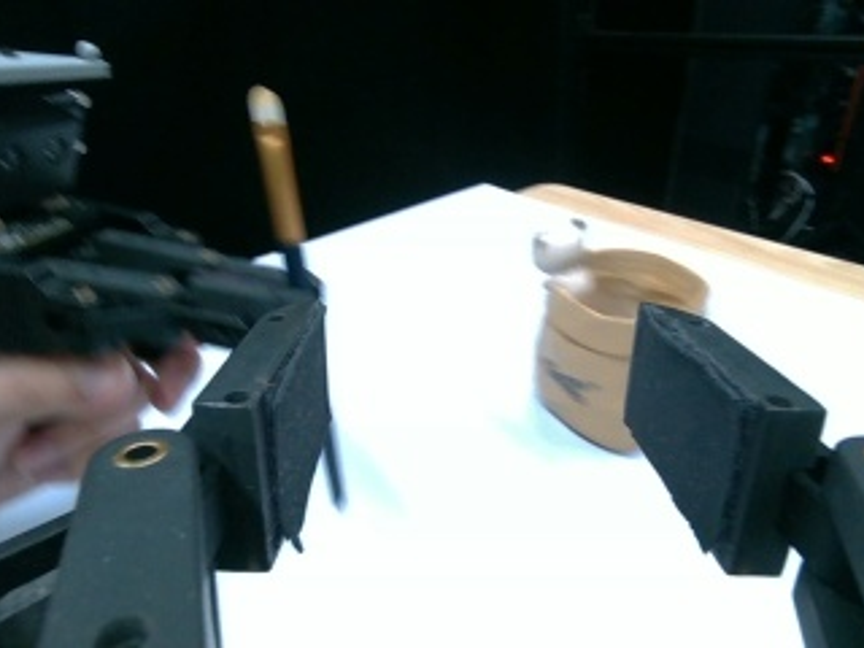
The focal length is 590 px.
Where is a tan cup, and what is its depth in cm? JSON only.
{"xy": [630, 276], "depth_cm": 30.8}
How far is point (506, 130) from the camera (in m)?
1.55
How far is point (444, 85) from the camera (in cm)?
141.3
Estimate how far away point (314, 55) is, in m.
1.23
